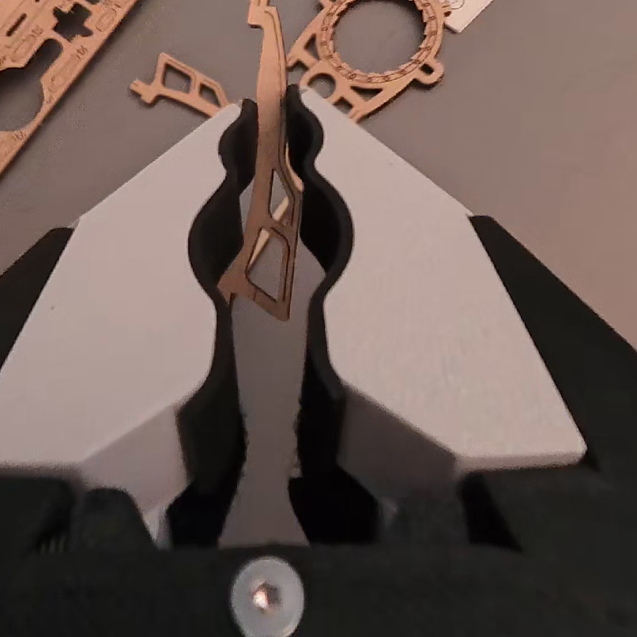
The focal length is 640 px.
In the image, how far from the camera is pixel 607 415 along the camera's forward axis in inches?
2.97

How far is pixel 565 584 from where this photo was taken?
0.060m

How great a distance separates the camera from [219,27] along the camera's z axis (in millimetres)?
216

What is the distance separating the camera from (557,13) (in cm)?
19.4

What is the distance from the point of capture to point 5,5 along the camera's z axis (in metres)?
0.218

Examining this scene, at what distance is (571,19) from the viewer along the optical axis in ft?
0.634

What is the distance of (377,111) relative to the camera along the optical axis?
20.1 cm

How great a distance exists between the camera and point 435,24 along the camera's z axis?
0.196m

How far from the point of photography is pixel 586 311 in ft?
0.281
